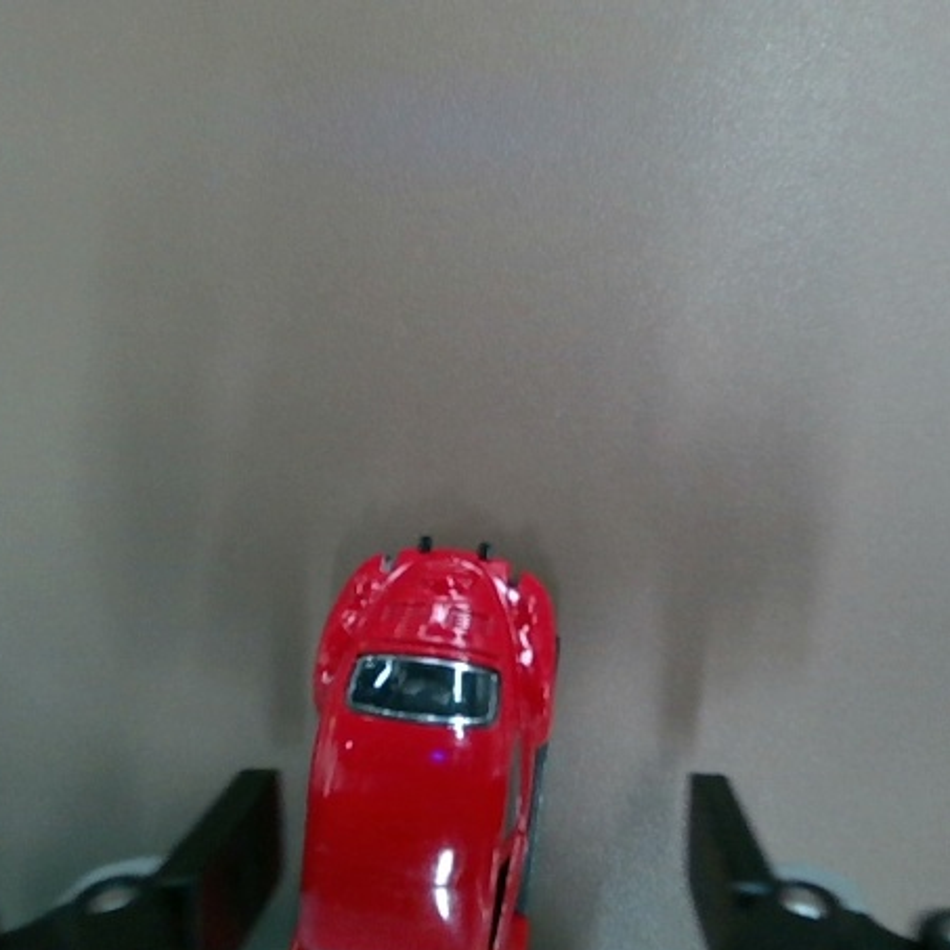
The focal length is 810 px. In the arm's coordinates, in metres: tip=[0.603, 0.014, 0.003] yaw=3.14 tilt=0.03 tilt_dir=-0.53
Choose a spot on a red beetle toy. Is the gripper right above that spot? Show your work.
Red beetle toy: at (424, 808)
Spot straight below the gripper: (490, 801)
Offset right in the image ≈ -0.007 m
Offset up in the image ≈ 0.017 m
Image right, in the arm's axes = (cos(yaw), sin(yaw)) = (cos(3.14), sin(3.14)) = (-1.000, 0.002)
Image up, in the arm's axes = (-sin(yaw), cos(yaw)) = (-0.002, -1.000)
Move = offset right × image right + offset up × image up = -0.007 × (-1.000, 0.002) + 0.017 × (-0.002, -1.000) = (0.007, -0.017) m
New position = tip + move = (0.603, 0.014) + (0.007, -0.017) = (0.610, -0.003) m
Length of the move = √(0.007² + (-0.017)²) = 0.018 m
Lined up (within 0.02 m)? 0.018 < 0.02, so yes
